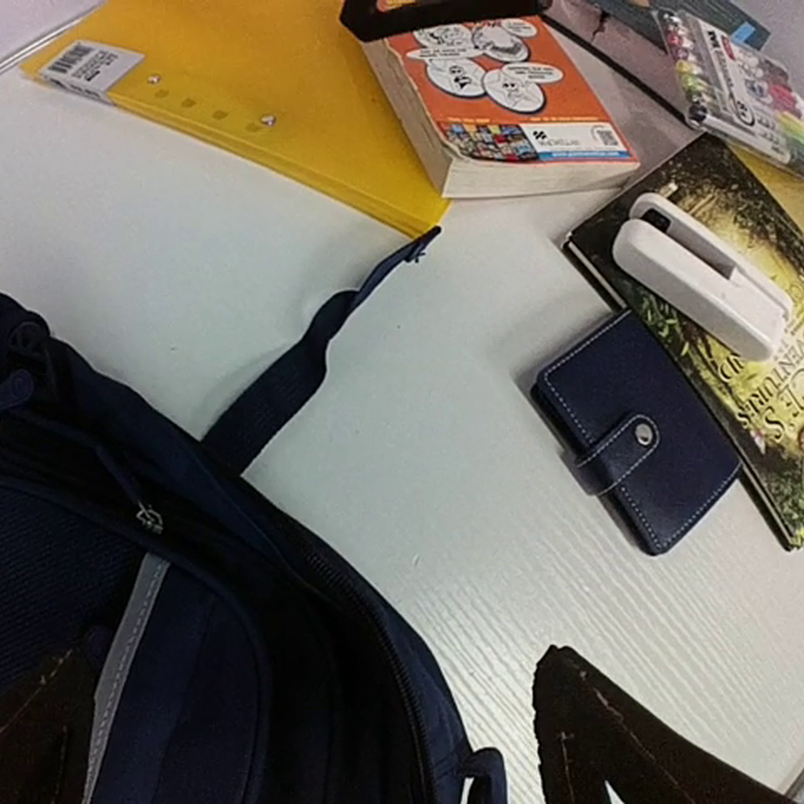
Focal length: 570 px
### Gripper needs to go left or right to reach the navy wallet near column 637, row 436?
right

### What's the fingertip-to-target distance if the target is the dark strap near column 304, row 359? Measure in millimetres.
186 millimetres

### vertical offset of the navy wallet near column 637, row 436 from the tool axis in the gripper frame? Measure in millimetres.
31 millimetres down

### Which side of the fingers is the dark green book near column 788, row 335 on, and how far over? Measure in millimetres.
264 millimetres right

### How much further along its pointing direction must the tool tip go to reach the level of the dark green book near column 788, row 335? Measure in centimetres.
17.6 centimetres

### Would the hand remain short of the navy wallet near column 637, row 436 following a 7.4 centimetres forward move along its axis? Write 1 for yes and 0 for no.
1

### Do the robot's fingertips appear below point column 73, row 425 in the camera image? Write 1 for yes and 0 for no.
1

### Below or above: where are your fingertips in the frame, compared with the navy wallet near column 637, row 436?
below

